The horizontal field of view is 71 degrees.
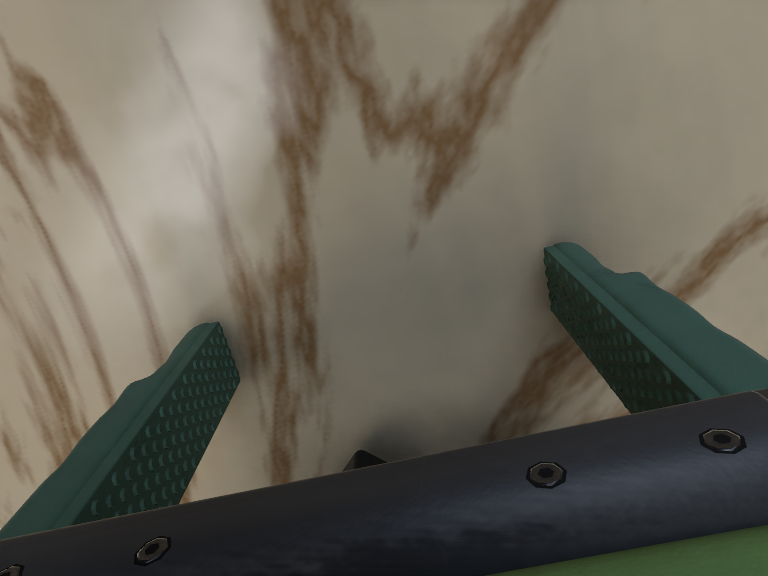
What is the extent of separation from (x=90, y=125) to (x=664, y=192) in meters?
0.179

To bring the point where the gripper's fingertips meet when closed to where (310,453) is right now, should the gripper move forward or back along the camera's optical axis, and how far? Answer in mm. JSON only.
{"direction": "forward", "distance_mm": 19}

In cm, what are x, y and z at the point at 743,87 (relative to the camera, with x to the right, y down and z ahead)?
(10.7, -5.9, 16.1)

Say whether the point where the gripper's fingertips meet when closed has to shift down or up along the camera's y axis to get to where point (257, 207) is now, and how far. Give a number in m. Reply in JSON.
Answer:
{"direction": "up", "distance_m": 0.035}

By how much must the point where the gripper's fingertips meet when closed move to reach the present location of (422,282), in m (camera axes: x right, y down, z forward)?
(0.012, -0.012, -0.004)

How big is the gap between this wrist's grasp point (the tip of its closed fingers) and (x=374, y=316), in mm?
4

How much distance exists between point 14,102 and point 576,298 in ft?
0.573

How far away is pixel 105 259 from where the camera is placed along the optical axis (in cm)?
17.9

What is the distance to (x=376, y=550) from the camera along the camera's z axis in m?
0.061

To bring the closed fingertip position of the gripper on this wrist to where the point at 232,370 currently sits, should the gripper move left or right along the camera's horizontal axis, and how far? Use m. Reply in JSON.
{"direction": "left", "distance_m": 0.052}

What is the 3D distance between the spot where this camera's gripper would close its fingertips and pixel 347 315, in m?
0.013

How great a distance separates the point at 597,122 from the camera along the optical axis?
0.164 meters

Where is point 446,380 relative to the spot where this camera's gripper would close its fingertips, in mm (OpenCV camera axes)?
(22, 23, 9)

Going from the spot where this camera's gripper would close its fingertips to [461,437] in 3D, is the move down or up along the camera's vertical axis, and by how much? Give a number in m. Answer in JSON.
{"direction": "down", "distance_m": 0.046}

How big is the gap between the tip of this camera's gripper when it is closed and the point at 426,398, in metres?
0.036

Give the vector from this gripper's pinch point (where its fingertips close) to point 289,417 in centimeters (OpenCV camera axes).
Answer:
(-3.5, 3.8, 1.4)

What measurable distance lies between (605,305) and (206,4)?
136 mm

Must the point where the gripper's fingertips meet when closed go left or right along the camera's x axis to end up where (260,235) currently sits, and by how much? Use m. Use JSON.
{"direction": "left", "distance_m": 0.041}

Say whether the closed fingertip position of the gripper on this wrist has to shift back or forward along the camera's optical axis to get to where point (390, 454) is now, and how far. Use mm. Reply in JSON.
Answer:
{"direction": "forward", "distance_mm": 19}

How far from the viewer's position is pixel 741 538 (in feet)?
0.168
